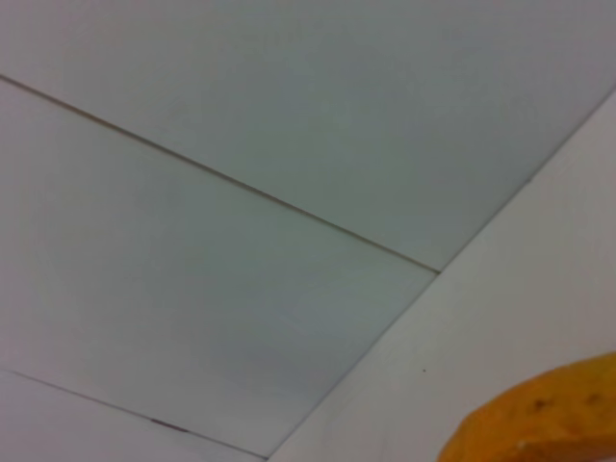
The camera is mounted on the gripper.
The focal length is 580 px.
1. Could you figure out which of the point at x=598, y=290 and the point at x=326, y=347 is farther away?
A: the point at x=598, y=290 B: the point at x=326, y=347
B
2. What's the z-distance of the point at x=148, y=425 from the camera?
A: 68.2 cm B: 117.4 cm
A
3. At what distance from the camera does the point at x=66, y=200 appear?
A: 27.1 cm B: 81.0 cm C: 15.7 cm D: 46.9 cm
D
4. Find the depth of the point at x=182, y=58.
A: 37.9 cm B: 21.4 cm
A
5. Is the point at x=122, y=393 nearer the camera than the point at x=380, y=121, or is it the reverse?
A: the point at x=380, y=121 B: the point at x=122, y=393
A
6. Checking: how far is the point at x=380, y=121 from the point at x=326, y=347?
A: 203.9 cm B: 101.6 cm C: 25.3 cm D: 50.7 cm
C
